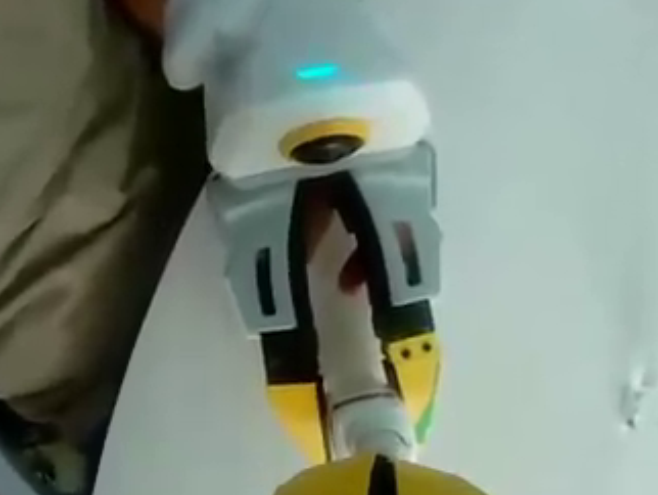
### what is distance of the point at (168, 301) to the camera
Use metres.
It's roughly 0.224 m from the lens.

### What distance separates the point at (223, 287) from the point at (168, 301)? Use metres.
I'd say 0.032 m.

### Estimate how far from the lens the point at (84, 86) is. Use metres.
About 0.233 m.

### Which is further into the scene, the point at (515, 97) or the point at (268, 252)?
The point at (515, 97) is the farther one.

